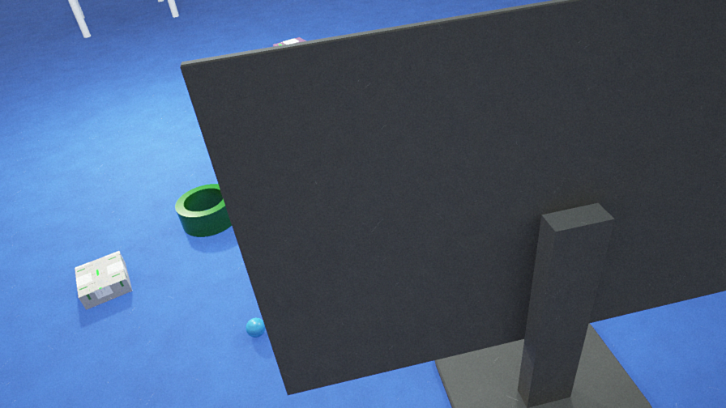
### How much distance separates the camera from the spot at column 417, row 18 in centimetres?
188.7

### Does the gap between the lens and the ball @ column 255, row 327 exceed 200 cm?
no

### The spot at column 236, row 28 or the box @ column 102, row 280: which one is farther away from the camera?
spot at column 236, row 28

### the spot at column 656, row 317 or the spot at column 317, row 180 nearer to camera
spot at column 317, row 180

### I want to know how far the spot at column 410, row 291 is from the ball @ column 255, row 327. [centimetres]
32.2

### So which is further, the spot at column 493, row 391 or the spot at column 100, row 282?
spot at column 100, row 282

